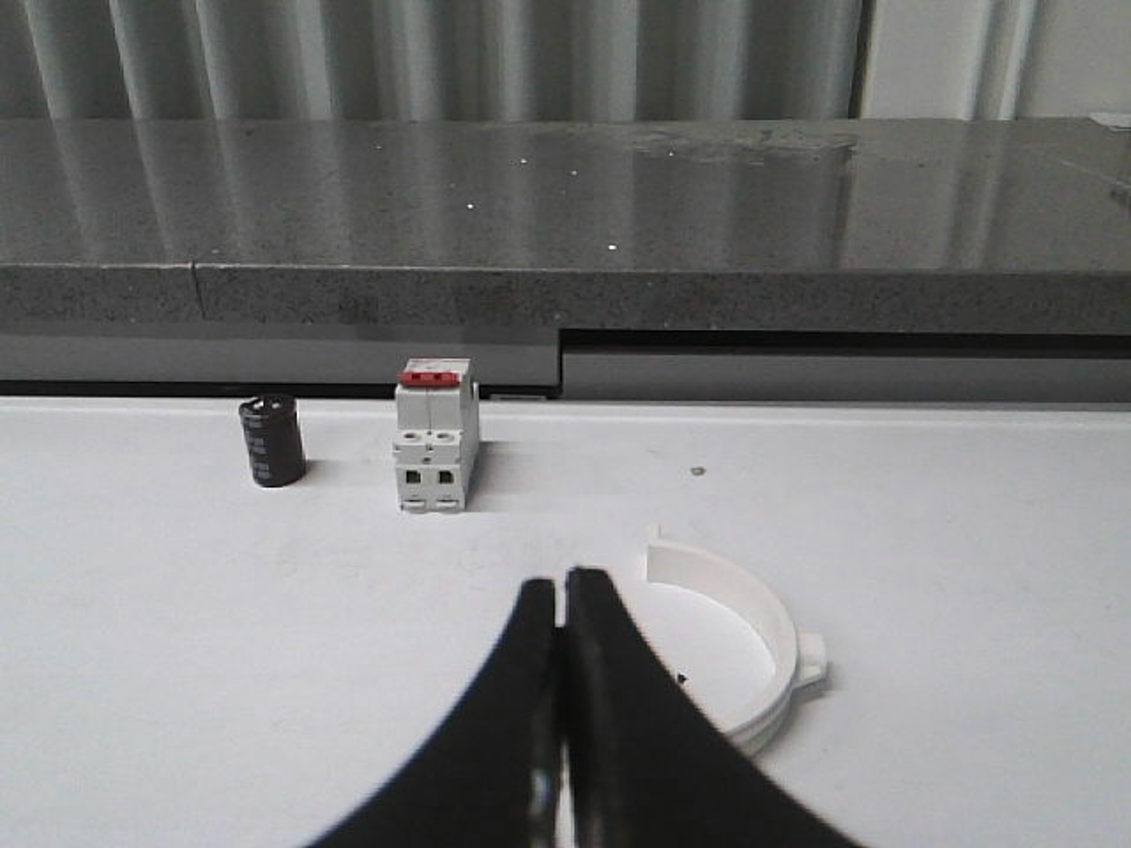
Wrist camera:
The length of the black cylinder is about 51 mm.
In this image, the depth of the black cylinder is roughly 477 mm.
